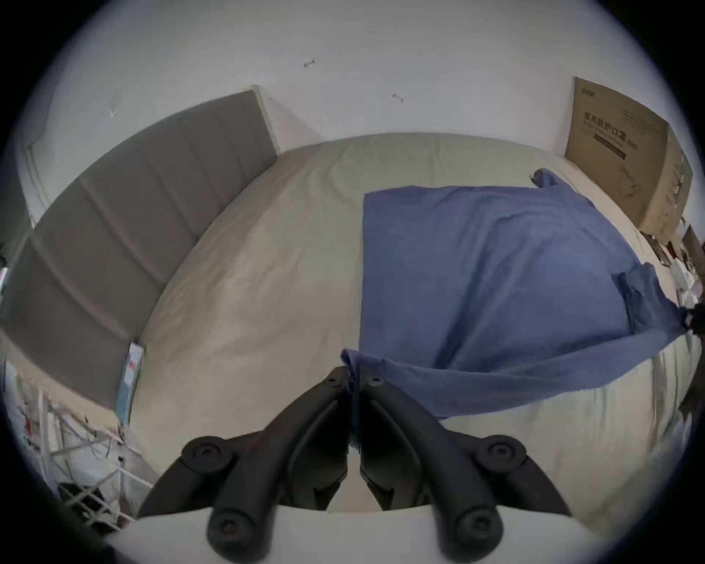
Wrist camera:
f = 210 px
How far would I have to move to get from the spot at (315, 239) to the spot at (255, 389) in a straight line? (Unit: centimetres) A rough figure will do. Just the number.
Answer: 24
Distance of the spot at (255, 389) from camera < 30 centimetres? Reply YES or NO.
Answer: YES
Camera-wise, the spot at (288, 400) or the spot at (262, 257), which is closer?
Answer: spot at (288, 400)
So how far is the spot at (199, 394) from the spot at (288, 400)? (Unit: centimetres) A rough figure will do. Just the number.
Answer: 14
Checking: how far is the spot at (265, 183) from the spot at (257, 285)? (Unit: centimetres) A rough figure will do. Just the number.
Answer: 45
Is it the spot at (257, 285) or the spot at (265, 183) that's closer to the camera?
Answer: spot at (257, 285)
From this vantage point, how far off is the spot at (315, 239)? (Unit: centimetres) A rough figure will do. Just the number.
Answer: 34
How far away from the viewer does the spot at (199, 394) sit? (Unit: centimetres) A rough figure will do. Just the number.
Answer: 20
